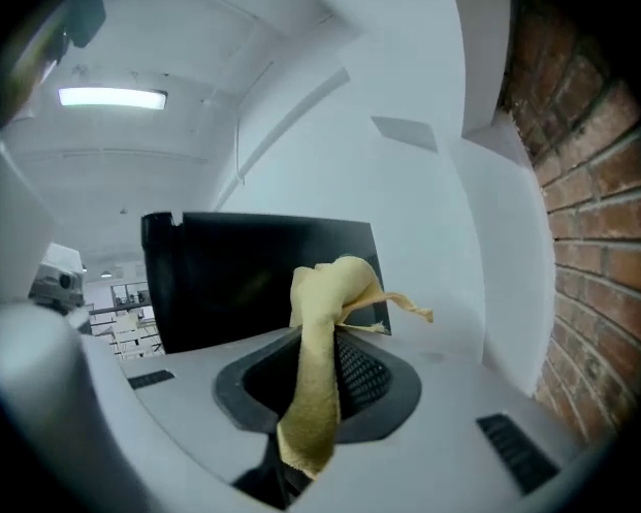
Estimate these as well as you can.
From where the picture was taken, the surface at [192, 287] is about 112 mm away.
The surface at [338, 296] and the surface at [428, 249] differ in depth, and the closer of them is the surface at [338, 296].
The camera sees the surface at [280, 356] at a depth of 74 mm.
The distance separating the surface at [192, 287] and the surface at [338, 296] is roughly 124 mm.
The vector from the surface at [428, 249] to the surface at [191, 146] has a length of 3439 mm.
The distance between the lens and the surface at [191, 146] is 1841 mm.
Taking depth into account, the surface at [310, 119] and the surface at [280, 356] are 1145 mm apart.
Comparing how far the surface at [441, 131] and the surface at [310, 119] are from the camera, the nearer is the surface at [441, 131].
